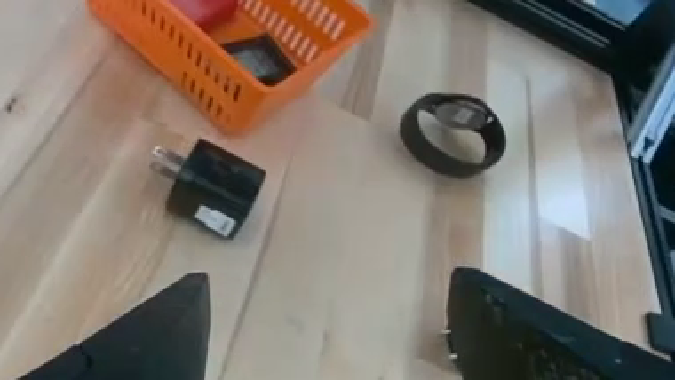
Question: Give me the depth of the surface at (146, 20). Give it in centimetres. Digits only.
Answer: 30.7

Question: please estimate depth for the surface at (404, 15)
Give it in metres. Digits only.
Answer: 0.487

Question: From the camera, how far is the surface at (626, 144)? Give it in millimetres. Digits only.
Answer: 517

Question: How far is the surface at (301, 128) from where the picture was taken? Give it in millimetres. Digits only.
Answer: 360

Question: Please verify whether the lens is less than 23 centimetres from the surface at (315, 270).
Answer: No

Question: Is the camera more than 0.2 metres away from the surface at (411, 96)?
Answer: Yes

